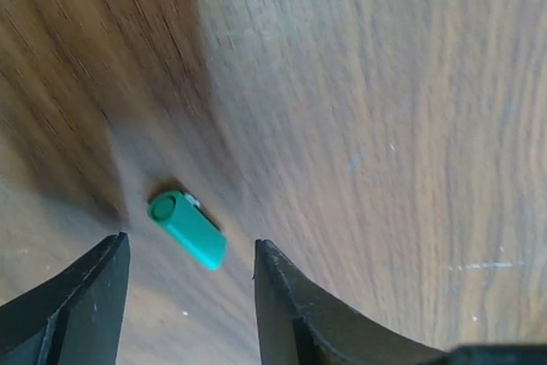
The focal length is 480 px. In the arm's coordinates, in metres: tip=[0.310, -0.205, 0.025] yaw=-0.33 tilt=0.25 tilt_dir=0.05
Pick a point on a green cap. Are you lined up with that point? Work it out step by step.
Green cap: at (171, 209)
Going straight down, the gripper lands at: (188, 245)
Error right in the picture: about -0.004 m
Error up in the picture: about 0.012 m
Picture right, in the arm's axes = (cos(yaw), sin(yaw)) = (cos(-0.33), sin(-0.33)) = (0.946, -0.324)
Picture up, in the arm's axes = (-sin(yaw), cos(yaw)) = (0.324, 0.946)
Move = error right * picture right + error up * picture up = -0.004 * (0.946, -0.324) + 0.012 * (0.324, 0.946) = (0.000, 0.013) m
Goal = tip + move = (0.310, -0.205) + (0.000, 0.013) = (0.310, -0.192) m
Length of the move = sqrt(0.000^2 + 0.013^2) = 0.013 m
Lined up (within 0.02 m)? 0.013 < 0.02, so yes
